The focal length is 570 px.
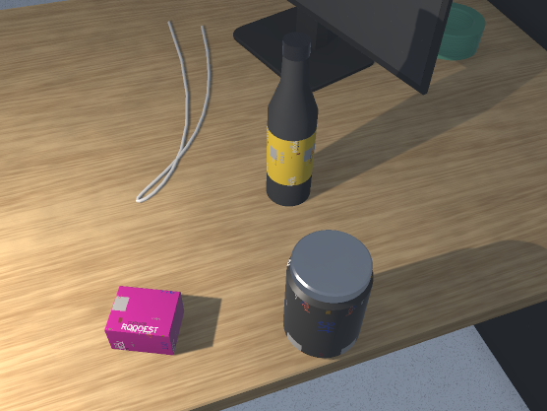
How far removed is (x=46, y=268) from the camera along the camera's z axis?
0.677 meters

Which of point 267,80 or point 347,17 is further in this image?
point 267,80

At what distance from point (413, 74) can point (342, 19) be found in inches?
6.08

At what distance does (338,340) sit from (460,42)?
2.031ft

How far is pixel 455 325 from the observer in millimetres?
651

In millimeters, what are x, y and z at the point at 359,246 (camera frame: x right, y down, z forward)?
(84, 41, 554)

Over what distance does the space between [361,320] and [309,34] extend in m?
0.570

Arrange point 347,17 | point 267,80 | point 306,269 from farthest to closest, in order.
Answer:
point 267,80 > point 347,17 > point 306,269

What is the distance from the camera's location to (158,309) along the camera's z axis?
0.595 m

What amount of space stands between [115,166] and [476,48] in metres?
0.651

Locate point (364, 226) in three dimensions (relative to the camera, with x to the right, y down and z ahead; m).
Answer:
(0.118, 0.027, 0.731)

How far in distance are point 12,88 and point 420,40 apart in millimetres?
632

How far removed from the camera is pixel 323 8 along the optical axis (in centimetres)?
89.8

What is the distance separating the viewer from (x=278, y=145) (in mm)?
676

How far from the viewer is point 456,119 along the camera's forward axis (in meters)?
0.879

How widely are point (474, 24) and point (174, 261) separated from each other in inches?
26.38

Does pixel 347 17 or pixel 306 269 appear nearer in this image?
pixel 306 269

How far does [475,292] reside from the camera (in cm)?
66.6

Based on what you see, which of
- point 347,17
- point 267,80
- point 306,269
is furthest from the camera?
point 267,80

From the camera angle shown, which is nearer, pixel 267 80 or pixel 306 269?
pixel 306 269

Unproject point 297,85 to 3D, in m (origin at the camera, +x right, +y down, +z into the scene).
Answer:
(0.027, -0.132, 0.624)

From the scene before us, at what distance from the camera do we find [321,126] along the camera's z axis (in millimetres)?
861

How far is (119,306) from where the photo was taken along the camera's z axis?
59.7 cm
